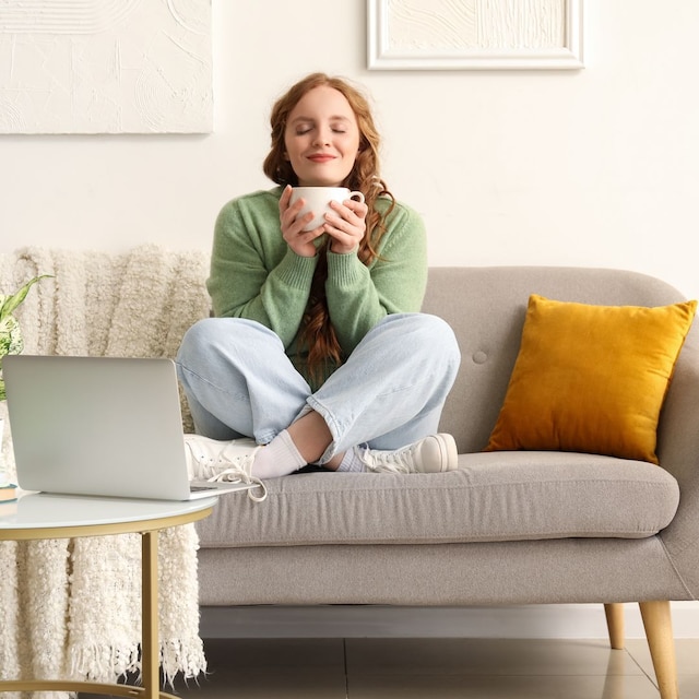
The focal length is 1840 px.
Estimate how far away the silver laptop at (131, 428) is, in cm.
279.7
